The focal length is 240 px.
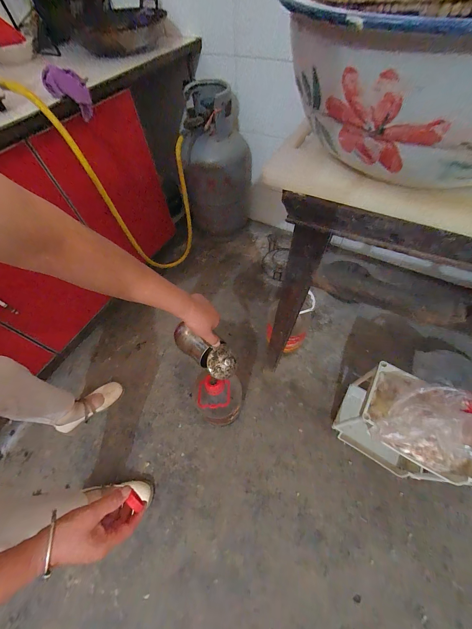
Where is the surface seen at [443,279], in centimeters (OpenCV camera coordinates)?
(27.6, -4.7, 31.7)

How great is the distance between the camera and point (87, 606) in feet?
2.135

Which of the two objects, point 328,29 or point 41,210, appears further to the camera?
point 41,210

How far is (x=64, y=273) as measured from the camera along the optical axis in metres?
0.322

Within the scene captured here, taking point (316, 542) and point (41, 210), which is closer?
point (41, 210)

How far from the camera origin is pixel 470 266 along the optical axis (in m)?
0.284

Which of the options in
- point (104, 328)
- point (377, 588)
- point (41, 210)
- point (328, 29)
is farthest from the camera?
point (104, 328)

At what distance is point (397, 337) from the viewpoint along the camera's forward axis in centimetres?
106.9

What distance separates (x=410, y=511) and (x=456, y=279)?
0.852 m

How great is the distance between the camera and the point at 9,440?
891mm

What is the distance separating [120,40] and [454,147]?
1.300 metres

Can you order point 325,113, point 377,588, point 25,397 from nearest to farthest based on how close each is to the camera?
point 325,113 → point 25,397 → point 377,588

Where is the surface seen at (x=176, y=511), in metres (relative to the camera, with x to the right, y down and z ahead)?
(-0.193, 0.638, 0.772)

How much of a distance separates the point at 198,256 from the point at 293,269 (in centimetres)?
103.4

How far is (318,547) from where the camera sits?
72.2cm

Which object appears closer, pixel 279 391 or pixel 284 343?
pixel 284 343

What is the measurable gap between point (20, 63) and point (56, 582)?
1.715 m

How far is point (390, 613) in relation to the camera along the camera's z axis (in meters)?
0.648

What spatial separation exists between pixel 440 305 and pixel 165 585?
3.242 ft

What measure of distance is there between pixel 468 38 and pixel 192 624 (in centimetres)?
112.0

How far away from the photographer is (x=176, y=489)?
80.7cm

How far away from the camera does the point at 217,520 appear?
75.5 centimetres

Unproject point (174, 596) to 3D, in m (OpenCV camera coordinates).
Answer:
(-0.171, 0.787, 0.665)
